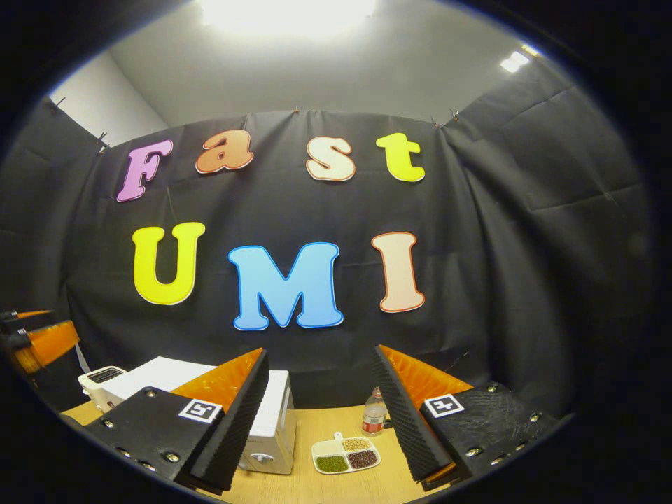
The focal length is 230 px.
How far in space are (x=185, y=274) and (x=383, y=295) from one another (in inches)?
26.02

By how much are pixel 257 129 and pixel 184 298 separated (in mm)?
775

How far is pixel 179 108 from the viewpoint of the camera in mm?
1295

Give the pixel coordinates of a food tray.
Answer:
[346,455]

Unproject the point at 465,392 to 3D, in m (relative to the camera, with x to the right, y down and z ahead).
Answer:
(0.061, 0.070, 0.069)

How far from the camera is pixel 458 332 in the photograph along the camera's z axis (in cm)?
68.6

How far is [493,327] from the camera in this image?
0.629 meters

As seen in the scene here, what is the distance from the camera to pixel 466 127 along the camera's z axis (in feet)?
2.327

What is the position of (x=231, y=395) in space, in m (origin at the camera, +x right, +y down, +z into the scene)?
(-0.049, 0.080, 0.079)

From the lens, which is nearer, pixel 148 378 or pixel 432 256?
pixel 148 378

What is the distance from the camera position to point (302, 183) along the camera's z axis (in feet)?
2.420

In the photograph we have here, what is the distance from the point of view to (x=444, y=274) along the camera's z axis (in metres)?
0.744

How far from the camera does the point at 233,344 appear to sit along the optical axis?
1.997 ft

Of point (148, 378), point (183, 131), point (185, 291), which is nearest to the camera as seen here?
point (148, 378)

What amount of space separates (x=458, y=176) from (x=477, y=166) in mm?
105

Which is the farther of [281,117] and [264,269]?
[281,117]

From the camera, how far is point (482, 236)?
0.727 metres

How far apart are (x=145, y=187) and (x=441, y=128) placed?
136.0 cm
